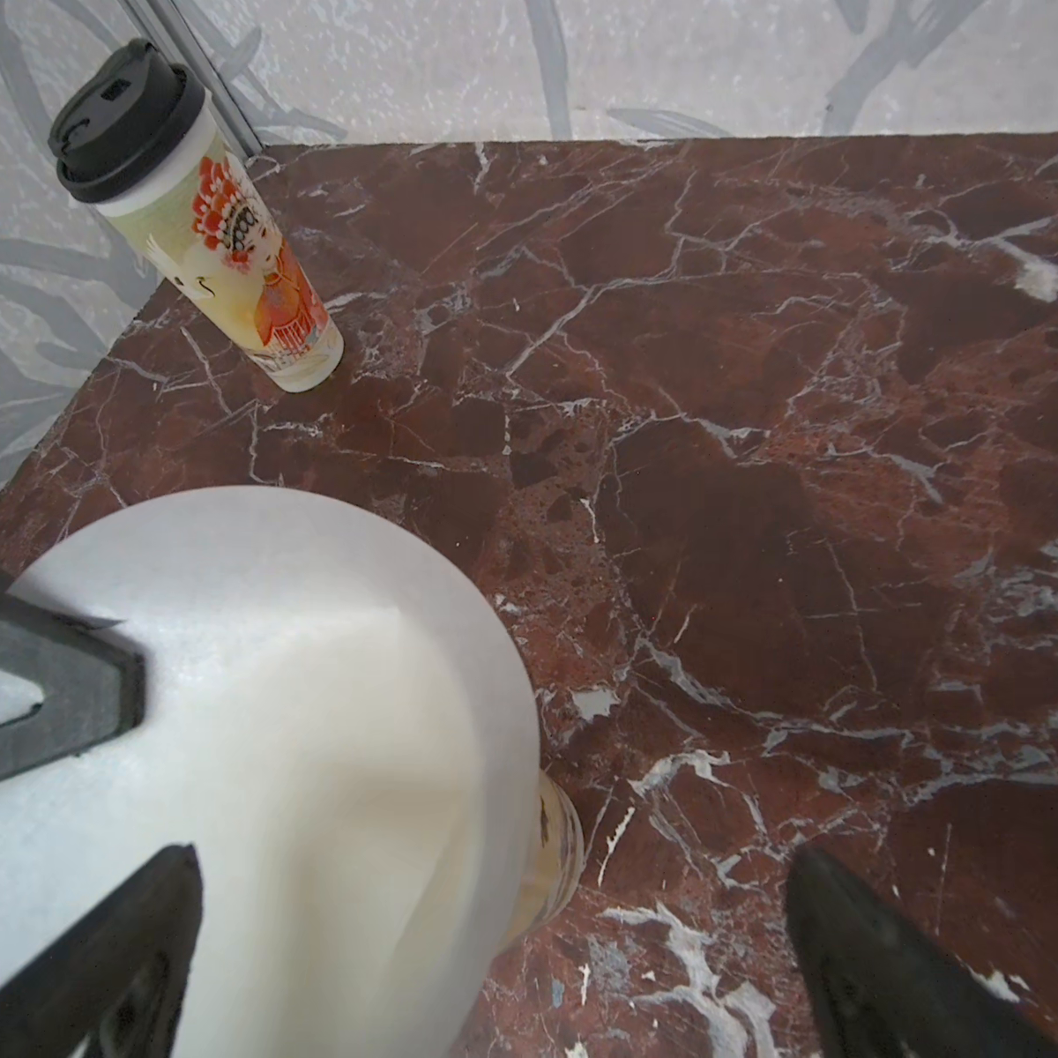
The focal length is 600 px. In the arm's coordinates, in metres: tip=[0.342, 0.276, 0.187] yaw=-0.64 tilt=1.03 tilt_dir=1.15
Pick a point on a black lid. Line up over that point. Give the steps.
Black lid: pixel (115, 130)
Spot straight below the gripper: (519, 876)
Error right in the picture ≈ -0.193 m
Error up in the picture ≈ 0.303 m
Picture right, in the arm's axes = (cos(yaw), sin(yaw)) = (cos(-0.64), sin(-0.64)) = (0.802, -0.597)
Picture up, in the arm's axes = (-sin(yaw), cos(yaw)) = (0.597, 0.802)
Move = error right × picture right + error up × picture up = -0.193 × (0.802, -0.597) + 0.303 × (0.597, 0.802) = (0.026, 0.358) m
New position = tip + move = (0.342, 0.276) + (0.026, 0.358) = (0.368, 0.634) m
Length of the move = √(0.026² + 0.358²) = 0.359 m
Lined up before the move (within 0.02 m)? 0.359 ≥ 0.02, so no
